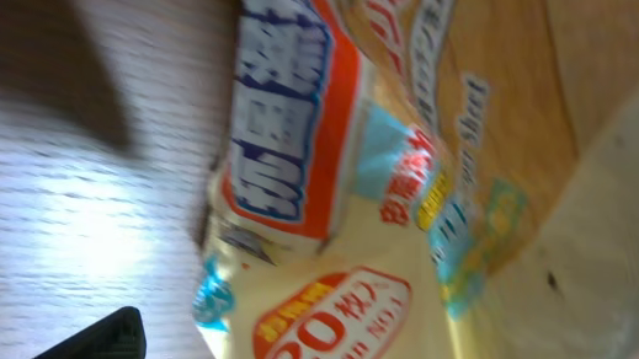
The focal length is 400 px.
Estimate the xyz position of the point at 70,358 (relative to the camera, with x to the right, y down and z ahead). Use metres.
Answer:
(-0.043, 0.031, 0.067)

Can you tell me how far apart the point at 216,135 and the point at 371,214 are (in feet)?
0.182

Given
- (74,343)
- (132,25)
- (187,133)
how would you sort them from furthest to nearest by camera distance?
(187,133) → (132,25) → (74,343)

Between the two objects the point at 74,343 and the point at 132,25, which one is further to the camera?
the point at 132,25

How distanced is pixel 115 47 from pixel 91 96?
0.014 m

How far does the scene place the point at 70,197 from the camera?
111 mm

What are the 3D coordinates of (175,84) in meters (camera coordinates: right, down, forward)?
(-0.038, -0.025, 0.105)

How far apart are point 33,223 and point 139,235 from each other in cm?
2.9

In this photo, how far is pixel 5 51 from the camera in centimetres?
8.7

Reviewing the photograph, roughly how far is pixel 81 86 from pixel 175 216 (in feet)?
0.157

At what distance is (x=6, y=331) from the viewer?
126 millimetres

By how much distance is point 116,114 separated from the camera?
4.09 inches

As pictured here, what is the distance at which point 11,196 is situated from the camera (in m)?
0.104

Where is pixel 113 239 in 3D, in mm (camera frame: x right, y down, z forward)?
(-64, 19, 123)

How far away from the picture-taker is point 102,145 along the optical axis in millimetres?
106

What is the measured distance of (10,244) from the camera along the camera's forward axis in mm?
111

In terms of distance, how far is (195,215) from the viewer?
13.1 centimetres

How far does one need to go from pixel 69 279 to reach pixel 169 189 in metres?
0.044

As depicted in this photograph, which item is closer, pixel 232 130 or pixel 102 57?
pixel 102 57

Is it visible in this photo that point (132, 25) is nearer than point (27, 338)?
Yes

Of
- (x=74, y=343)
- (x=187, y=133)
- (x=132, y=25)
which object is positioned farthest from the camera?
(x=187, y=133)

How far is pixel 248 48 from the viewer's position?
106 millimetres
